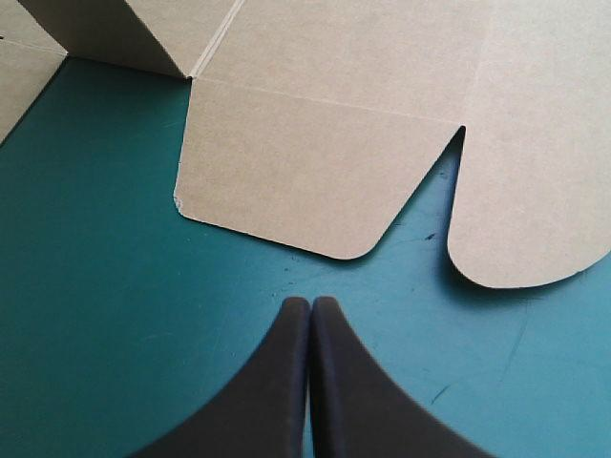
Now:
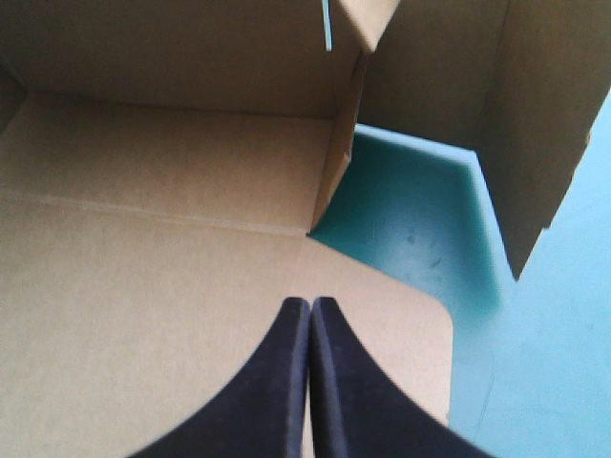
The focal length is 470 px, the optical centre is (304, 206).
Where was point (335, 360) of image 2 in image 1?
on the gripper
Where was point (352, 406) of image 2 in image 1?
on the gripper
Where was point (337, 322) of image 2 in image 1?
on the gripper
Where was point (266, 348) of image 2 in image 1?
on the gripper
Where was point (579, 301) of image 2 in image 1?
out of view
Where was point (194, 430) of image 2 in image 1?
on the gripper
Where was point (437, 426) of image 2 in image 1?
on the gripper
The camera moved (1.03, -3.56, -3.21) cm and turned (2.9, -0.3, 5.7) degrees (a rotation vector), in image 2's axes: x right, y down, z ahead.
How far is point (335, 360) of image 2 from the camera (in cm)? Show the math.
Same point in image 1: it moves with the camera, so can't triangulate
Estimated depth ≈ 8.8 cm
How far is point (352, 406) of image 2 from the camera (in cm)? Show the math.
Same point in image 1: it moves with the camera, so can't triangulate
Estimated depth ≈ 7.2 cm
